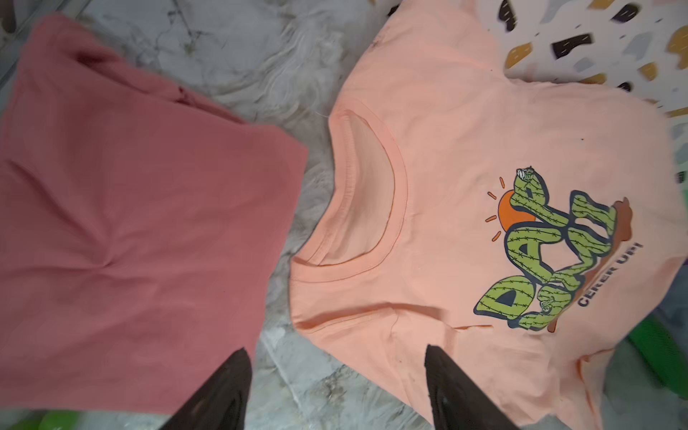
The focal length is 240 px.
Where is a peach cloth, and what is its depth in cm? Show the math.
Position in the image: (392, 282)
Edge pixels: (400, 399), (558, 84)
Size in pixels = √((558 − 400)² + (399 − 84)²) = 352 px
Actual size ≈ 46.5 cm
Depth = focal length × actual size ÷ size in pixels = 240 × 46.5 ÷ 352 = 31.7 cm
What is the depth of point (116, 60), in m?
0.197
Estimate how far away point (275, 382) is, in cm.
22.9
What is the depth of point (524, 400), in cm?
34.0
